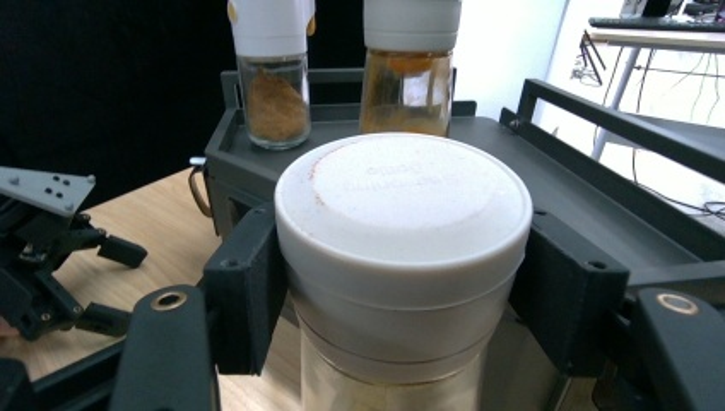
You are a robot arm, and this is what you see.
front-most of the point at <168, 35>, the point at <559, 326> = point at <559, 326>
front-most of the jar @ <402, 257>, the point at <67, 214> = jar @ <402, 257>
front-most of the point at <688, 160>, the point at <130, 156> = point at <688, 160>
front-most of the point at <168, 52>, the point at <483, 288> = point at <483, 288>
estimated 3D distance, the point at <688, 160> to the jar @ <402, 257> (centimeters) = 20.0
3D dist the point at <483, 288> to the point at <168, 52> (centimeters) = 128.7
